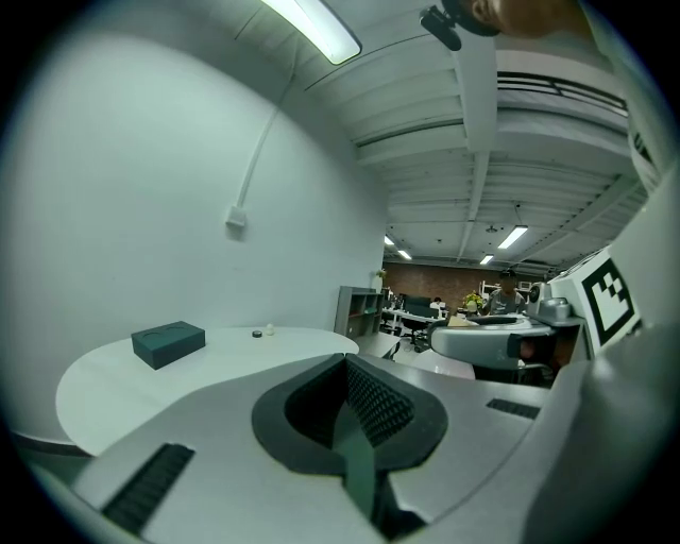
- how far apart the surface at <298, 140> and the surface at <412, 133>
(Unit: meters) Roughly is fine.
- About 1.17 meters.
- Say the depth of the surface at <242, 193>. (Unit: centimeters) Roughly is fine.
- About 75 centimeters.
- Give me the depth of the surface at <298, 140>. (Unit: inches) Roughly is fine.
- About 38 inches.
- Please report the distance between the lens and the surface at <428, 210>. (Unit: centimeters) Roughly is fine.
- About 280 centimeters.
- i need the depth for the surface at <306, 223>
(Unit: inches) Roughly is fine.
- About 45 inches.
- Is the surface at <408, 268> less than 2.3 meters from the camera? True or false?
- False.
